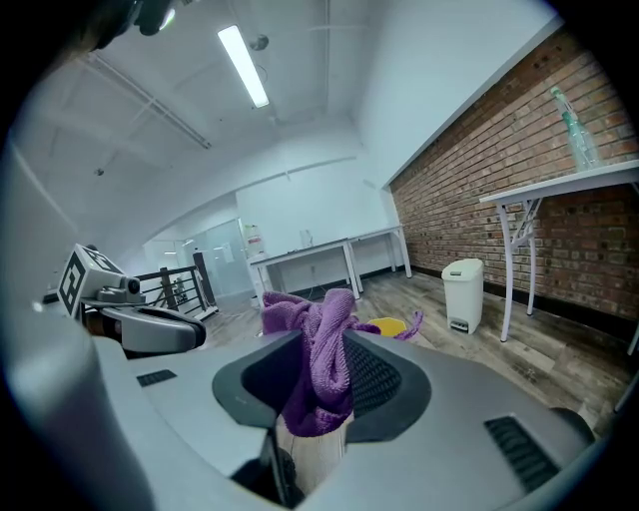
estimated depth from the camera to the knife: Not in frame.
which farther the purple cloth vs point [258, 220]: Point [258, 220].
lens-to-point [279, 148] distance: 2.28 m.
